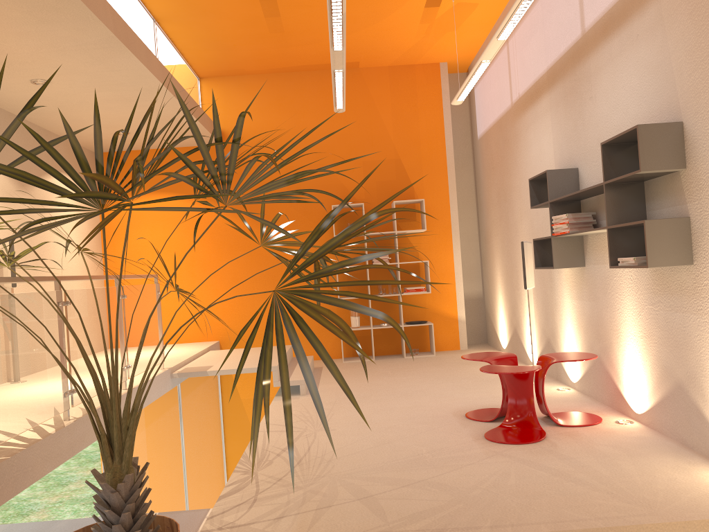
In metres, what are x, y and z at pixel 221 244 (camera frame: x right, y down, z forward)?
(-1.76, -0.29, 8.15)

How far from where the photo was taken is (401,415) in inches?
188

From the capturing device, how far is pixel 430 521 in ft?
9.09

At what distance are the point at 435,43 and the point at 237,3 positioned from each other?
8.54ft

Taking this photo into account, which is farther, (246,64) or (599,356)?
(246,64)

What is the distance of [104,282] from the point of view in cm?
812

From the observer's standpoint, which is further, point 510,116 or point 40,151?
point 510,116

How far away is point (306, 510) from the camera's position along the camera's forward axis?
300 centimetres

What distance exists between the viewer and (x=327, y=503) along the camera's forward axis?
10.1 ft

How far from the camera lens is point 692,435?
3.50 meters

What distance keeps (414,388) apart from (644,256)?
278 cm

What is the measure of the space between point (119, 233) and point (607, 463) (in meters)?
6.72

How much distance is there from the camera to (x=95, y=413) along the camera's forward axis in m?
2.78

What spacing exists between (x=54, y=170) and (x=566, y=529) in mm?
2421

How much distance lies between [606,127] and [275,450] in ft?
10.5

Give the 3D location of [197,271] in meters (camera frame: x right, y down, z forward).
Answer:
(-2.08, 0.08, 8.14)

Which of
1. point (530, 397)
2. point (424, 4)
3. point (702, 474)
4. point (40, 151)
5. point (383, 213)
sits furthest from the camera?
point (424, 4)

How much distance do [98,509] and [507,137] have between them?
5.56 metres

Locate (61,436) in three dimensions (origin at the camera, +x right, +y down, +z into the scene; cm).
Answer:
(-171, 100, 360)

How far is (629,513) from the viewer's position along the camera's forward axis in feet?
8.90

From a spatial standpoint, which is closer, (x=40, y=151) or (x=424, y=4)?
(x=40, y=151)

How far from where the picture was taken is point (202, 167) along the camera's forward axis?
9.27 feet

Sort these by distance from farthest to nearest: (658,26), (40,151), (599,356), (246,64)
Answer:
(246,64), (599,356), (658,26), (40,151)
